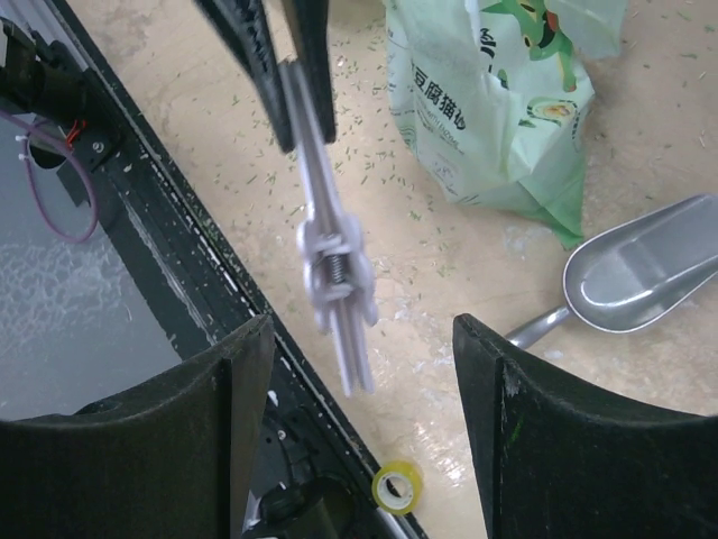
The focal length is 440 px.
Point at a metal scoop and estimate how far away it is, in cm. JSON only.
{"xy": [629, 275], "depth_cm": 38.3}
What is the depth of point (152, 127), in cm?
56.7
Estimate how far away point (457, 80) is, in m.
0.24
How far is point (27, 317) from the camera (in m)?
0.61
